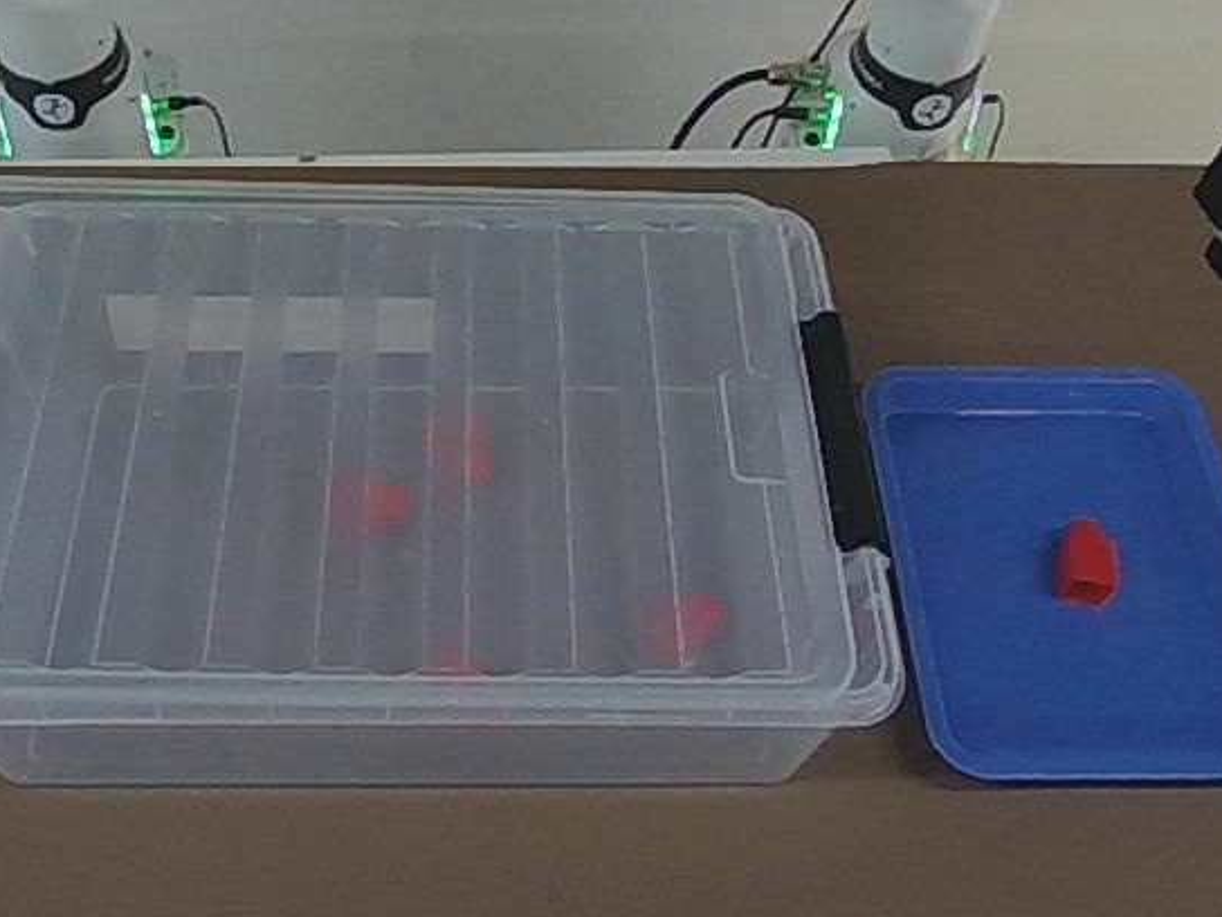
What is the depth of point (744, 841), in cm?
89.1
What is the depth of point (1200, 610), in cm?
99.0
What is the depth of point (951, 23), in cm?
123.7
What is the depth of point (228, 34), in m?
1.881
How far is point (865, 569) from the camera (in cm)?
80.8
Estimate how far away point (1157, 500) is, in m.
1.043
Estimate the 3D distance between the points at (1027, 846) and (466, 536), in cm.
42.3
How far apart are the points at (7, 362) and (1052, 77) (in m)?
1.658
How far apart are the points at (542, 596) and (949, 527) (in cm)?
38.8
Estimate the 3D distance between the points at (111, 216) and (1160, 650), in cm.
79.5
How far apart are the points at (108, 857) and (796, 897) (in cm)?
43.7
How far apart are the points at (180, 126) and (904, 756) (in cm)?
92.9
